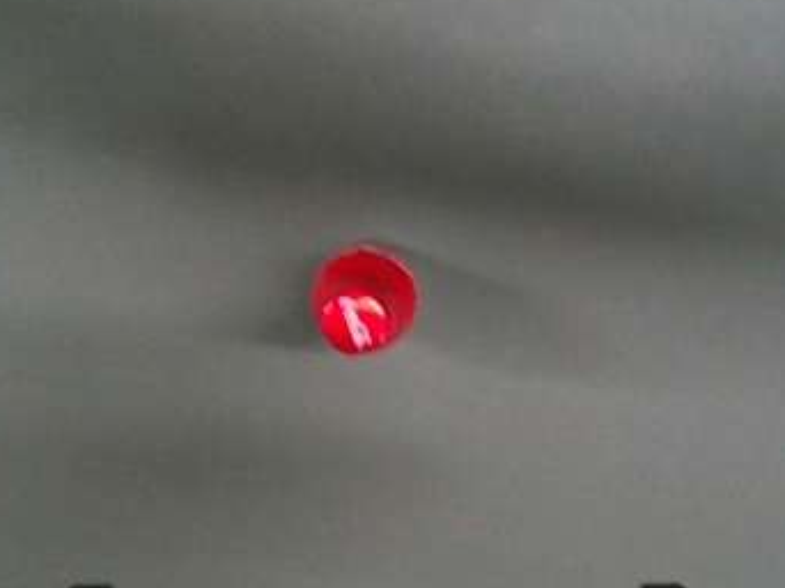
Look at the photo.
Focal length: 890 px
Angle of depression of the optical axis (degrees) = 85 deg
